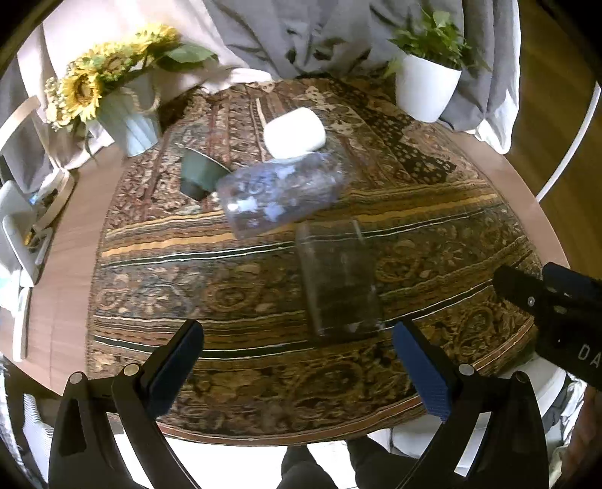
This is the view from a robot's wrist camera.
Along the camera's viewing axis, the spot at (183, 366) is 0.082 m out.
From the lens, the spot at (484, 343) is about 0.177 m away.
The vector from the spot at (287, 119) to the spot at (183, 366) has a length of 0.295 m.
The z-distance from the camera to the spot at (380, 169) is 0.303 m.
